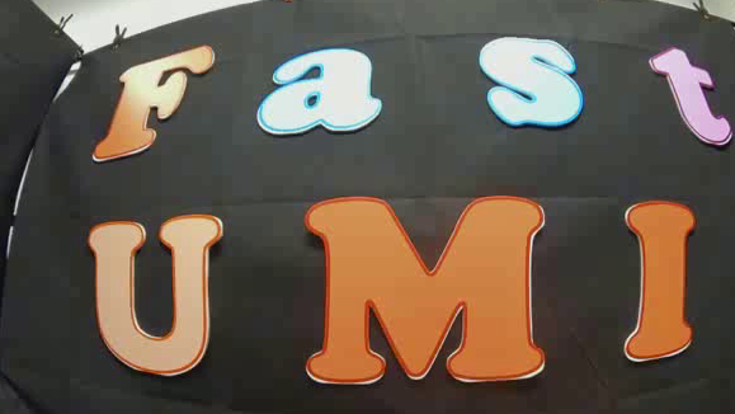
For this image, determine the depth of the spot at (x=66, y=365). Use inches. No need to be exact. approx. 26 in
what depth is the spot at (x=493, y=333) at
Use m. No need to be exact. approx. 0.59 m
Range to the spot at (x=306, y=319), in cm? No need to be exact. approx. 63 cm
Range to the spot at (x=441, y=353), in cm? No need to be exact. approx. 60 cm
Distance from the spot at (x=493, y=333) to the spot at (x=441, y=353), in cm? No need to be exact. approx. 9 cm
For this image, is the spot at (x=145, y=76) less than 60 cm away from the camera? no
